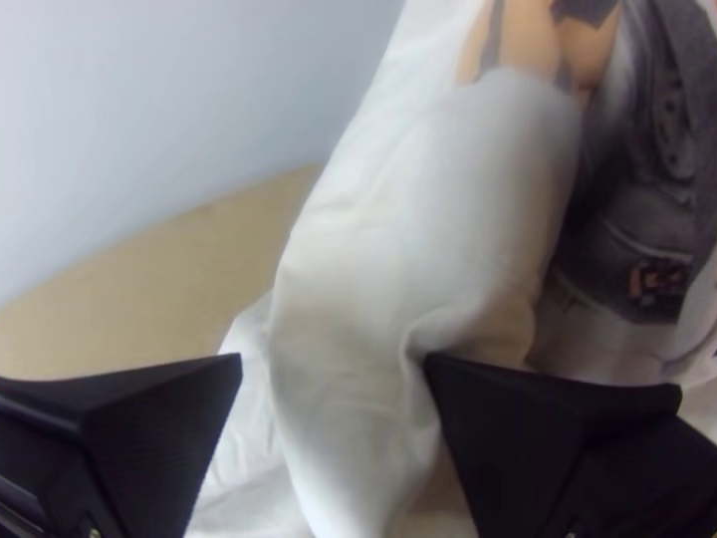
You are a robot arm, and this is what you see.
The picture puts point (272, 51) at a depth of 36 centimeters.
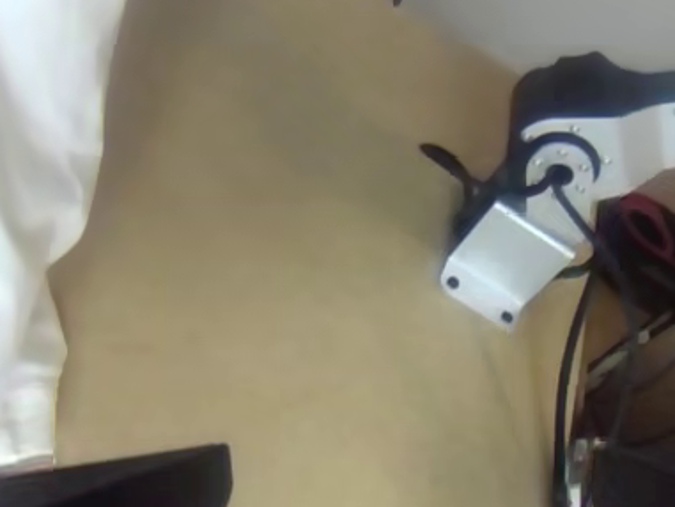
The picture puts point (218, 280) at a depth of 31 centimeters.
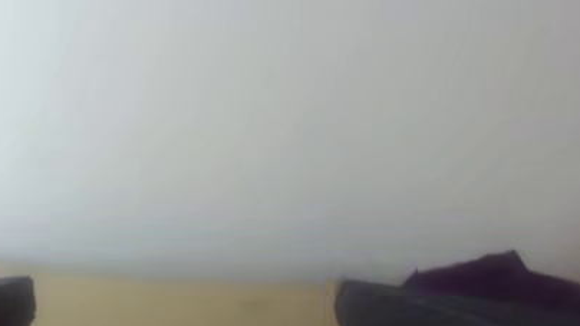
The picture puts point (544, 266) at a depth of 72 centimeters.
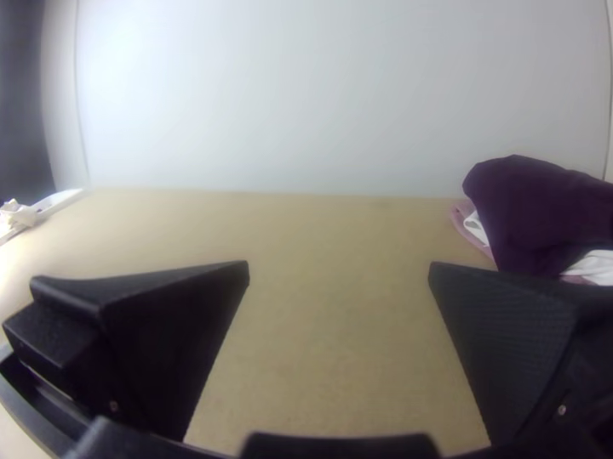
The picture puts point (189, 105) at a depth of 73 centimeters.
